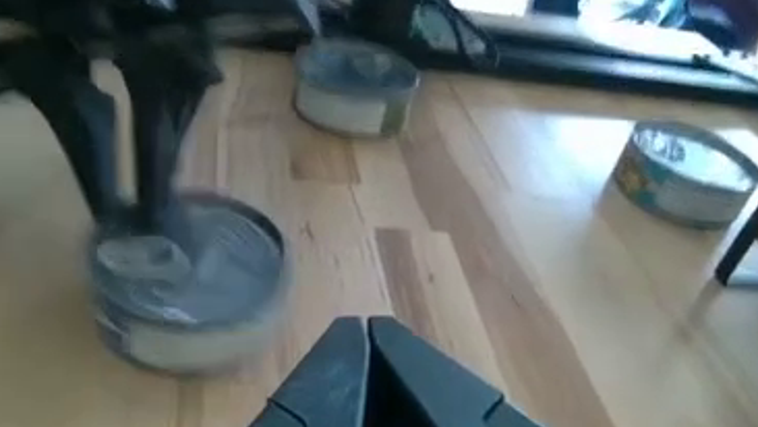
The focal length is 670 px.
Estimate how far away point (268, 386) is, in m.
0.275
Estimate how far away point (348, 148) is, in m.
0.441
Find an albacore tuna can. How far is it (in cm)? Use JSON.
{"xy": [187, 314], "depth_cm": 26.5}
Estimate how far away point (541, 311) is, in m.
0.341
